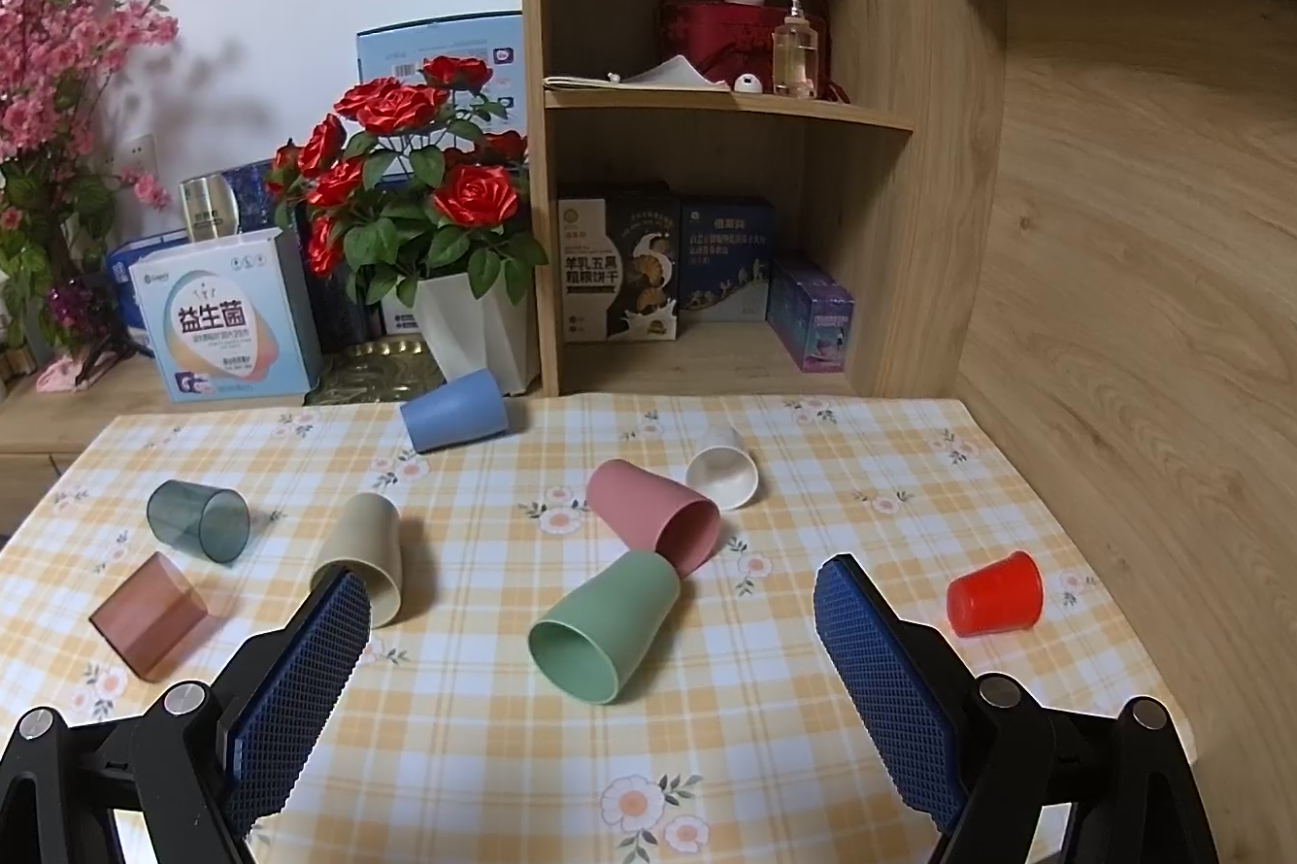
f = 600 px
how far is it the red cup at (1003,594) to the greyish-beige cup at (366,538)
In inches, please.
19.4
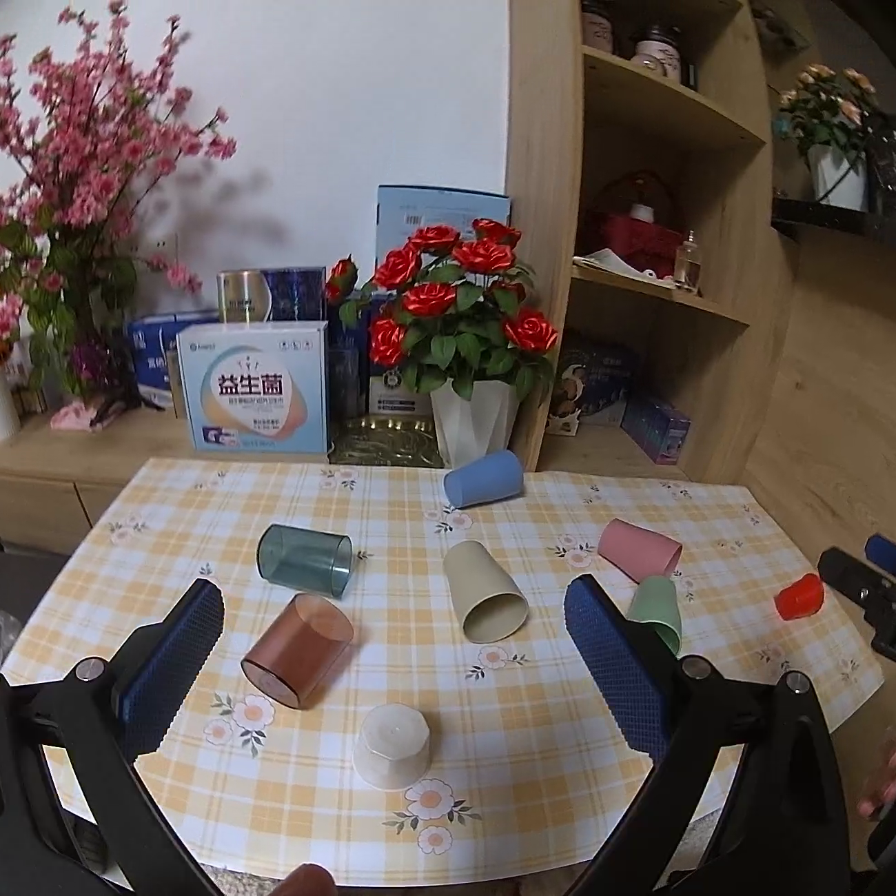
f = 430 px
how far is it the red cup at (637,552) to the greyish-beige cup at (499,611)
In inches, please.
8.0
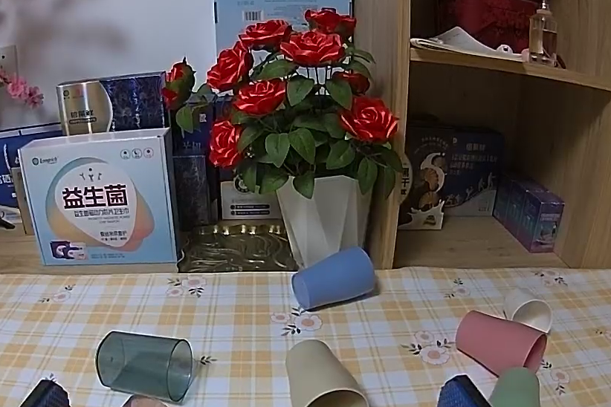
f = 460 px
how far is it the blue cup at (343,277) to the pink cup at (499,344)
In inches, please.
9.3
